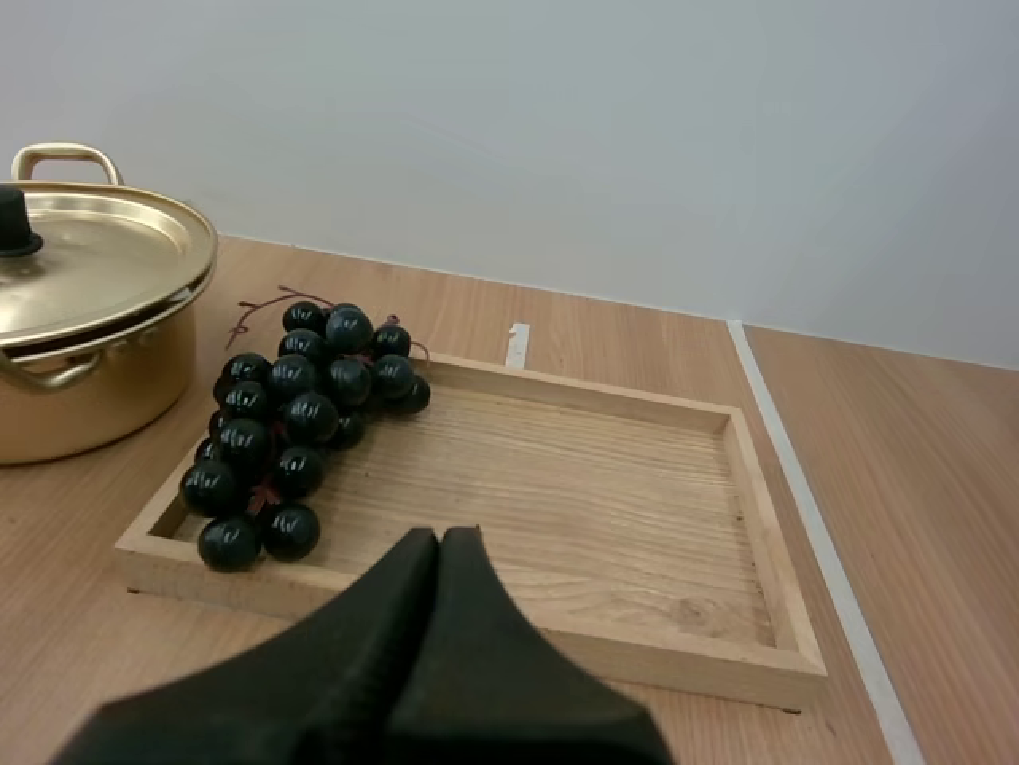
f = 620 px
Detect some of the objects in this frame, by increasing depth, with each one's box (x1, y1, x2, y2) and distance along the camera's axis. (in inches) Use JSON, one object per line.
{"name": "black grape bunch", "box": [180, 298, 430, 572], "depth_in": 9.6}
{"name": "gold metal pot", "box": [0, 143, 217, 464], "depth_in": 10.6}
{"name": "wooden tray", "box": [116, 359, 826, 709], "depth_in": 11.1}

